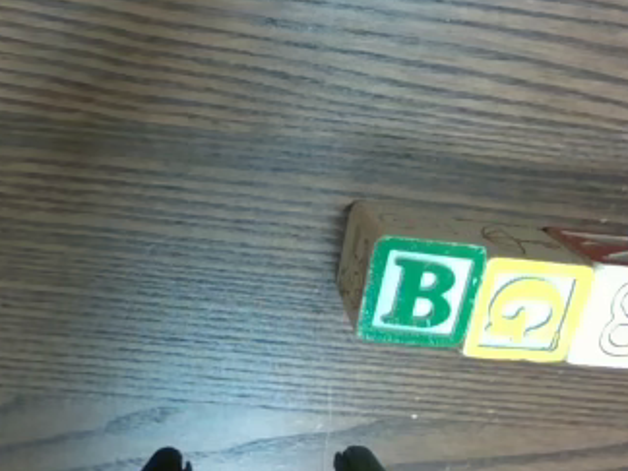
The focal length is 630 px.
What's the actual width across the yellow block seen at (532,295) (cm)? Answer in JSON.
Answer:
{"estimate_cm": 2.9}
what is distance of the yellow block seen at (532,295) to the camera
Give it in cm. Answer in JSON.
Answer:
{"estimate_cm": 16.6}
